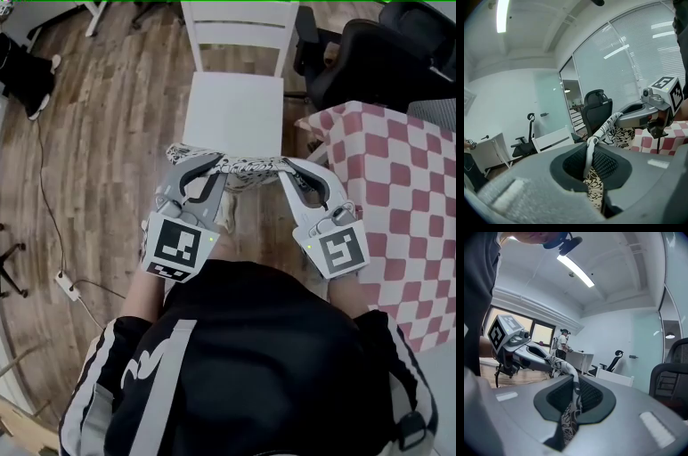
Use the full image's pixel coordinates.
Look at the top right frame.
What is the depth value of the surface at (612,111)? No need to be exact. -> It's about 3 ft away.
The surface at (586,67) closer than 6.9 ft to the lens? -> Yes
is the surface at (564,91) closer than 3.9 ft to the camera -> No
Can you tell if the surface at (576,120) is closer to the camera than the surface at (593,79)? -> No
